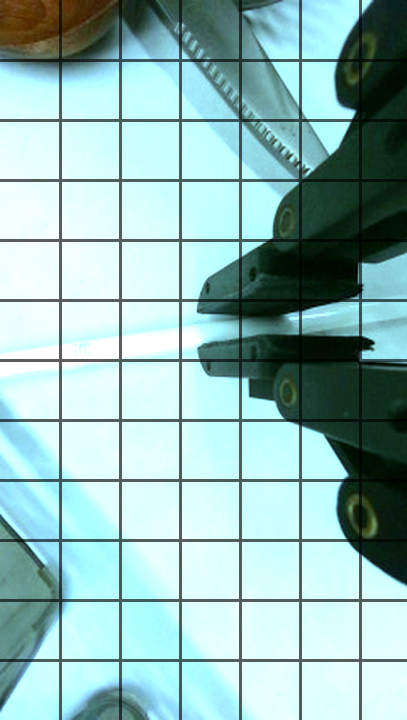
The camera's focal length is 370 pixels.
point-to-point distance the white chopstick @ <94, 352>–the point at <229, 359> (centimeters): 4.8
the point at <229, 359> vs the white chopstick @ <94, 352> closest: point at <229, 359>
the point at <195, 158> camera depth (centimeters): 11.3
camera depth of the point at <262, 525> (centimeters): 10.9
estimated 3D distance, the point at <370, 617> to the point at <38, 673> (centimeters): 10.0
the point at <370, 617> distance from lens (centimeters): 10.8
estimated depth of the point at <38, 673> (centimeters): 10.9
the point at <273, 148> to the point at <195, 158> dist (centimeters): 2.4
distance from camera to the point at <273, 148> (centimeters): 10.6
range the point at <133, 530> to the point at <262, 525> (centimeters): 3.9
